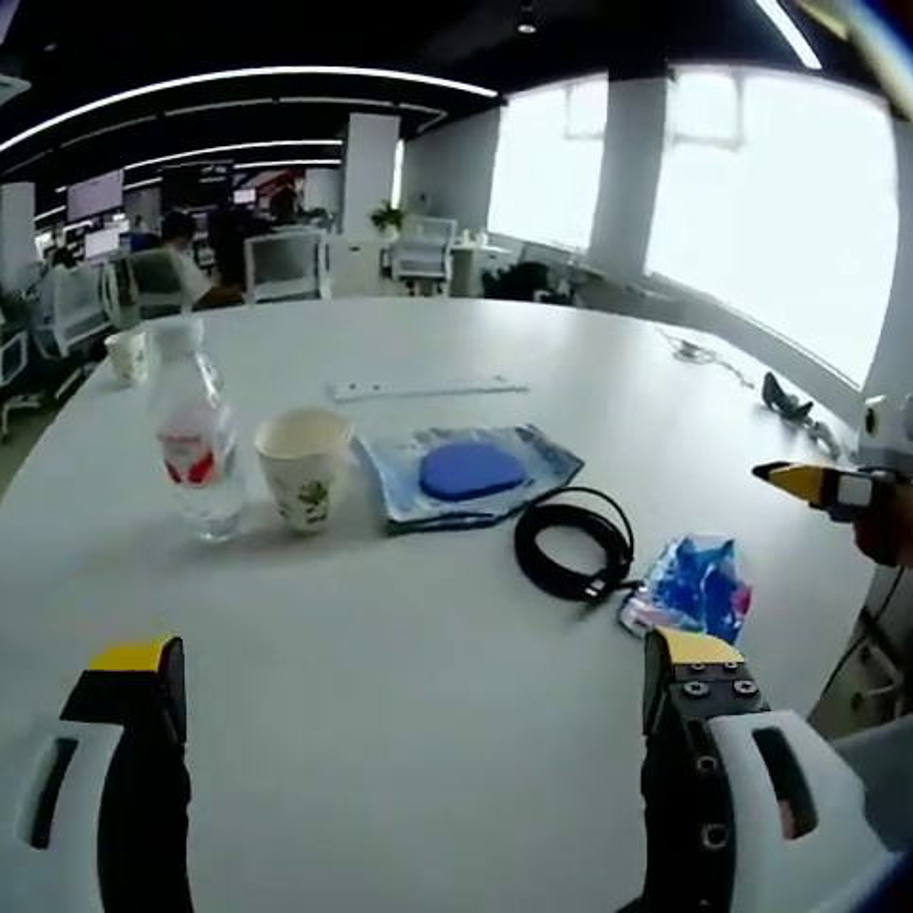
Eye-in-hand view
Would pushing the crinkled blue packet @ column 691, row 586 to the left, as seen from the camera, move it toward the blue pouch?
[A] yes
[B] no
A
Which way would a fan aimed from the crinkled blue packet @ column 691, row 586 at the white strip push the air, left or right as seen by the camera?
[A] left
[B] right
A
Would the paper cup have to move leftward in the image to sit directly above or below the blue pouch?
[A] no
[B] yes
A
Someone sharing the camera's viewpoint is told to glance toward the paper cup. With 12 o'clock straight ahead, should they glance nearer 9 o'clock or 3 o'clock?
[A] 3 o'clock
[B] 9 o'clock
B
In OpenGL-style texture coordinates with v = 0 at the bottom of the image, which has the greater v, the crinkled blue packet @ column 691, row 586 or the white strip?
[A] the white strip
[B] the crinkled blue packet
A
